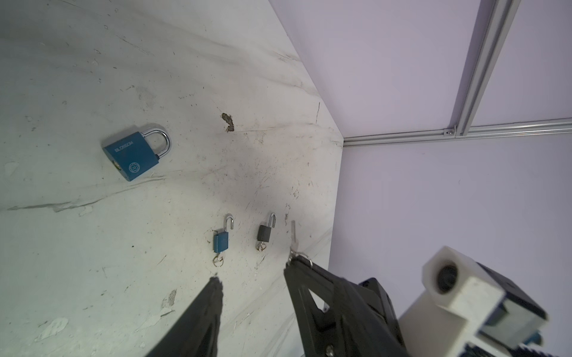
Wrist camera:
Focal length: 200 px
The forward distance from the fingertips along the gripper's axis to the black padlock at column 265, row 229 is 25 centimetres.
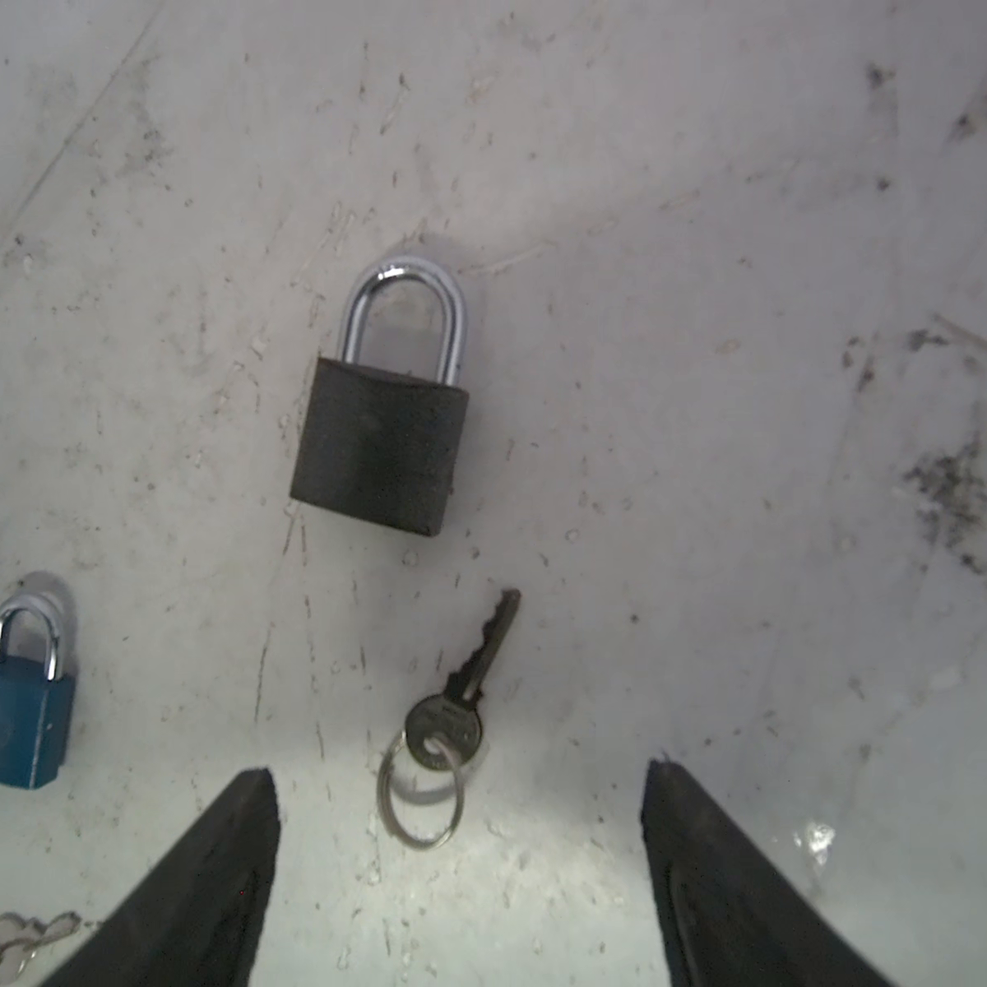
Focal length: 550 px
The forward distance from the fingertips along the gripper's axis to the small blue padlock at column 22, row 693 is 4 centimetres.
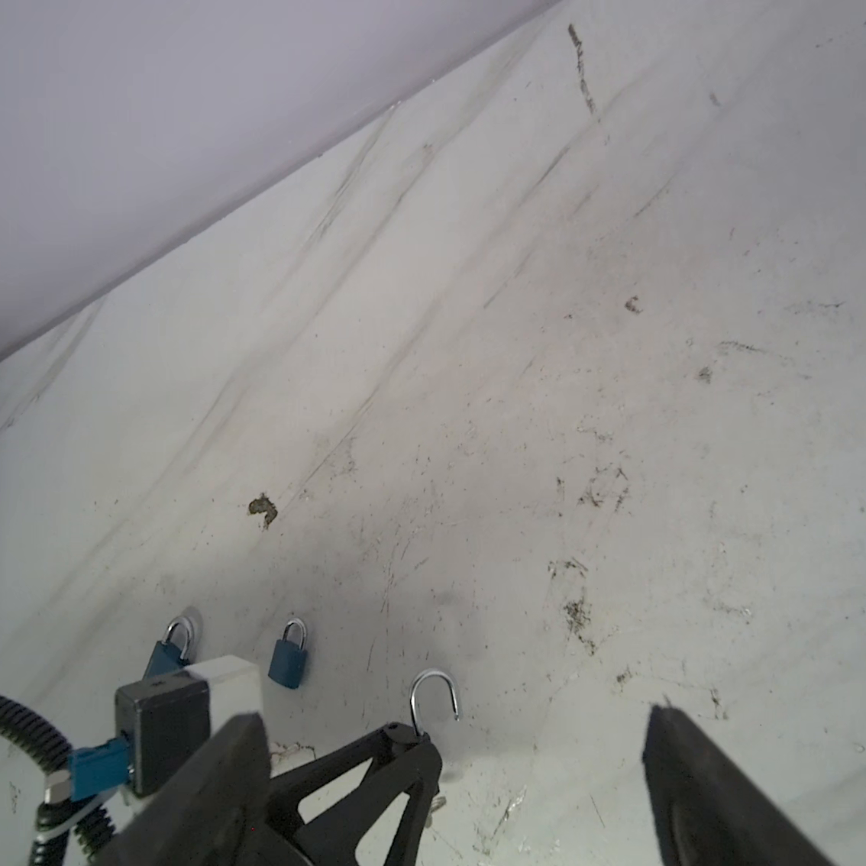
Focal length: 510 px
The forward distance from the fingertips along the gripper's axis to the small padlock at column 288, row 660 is 20 centimetres.
